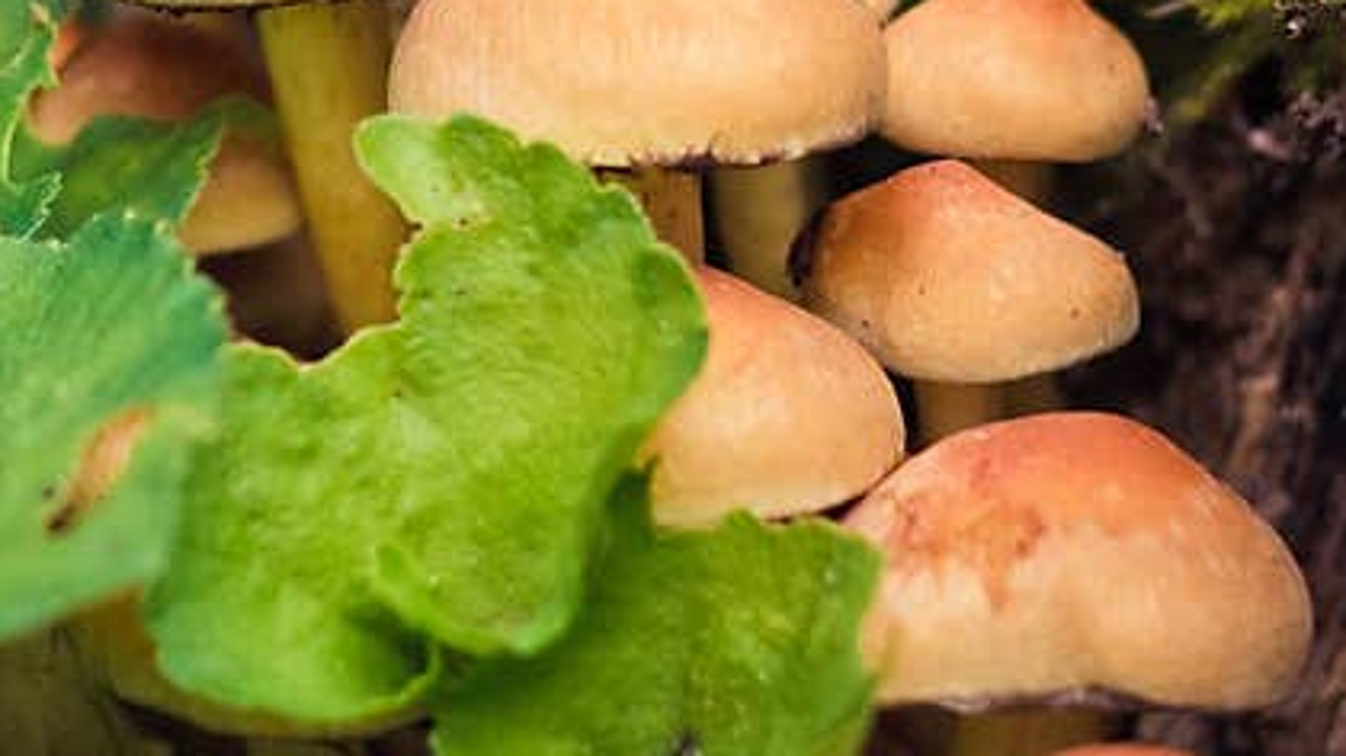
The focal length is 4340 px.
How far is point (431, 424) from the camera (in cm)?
30.2
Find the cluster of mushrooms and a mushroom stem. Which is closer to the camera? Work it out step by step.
Cluster of mushrooms: pixel (716, 59), depth ≈ 30.2 cm
Mushroom stem: pixel (325, 145), depth ≈ 33.9 cm
Comparison: 30.2 < 33.9
Answer: cluster of mushrooms
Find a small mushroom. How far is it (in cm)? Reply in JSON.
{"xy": [648, 30], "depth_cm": 30.3}
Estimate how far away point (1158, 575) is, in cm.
28.7
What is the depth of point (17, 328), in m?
0.299
